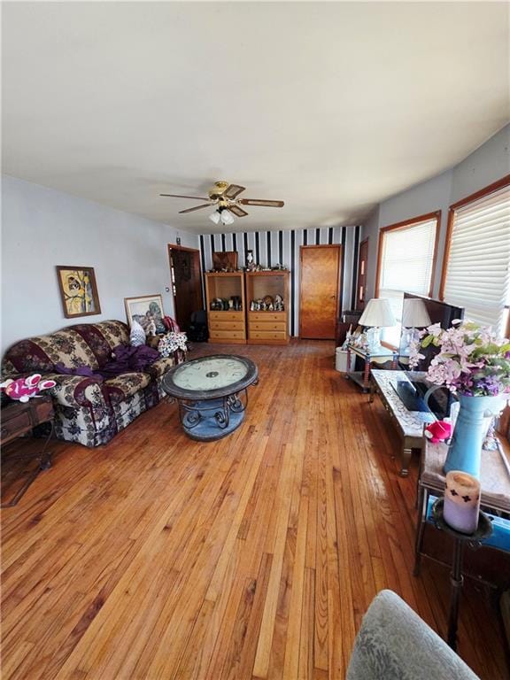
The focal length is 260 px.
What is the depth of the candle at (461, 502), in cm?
86.6
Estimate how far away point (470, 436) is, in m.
1.17
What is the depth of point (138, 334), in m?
3.61
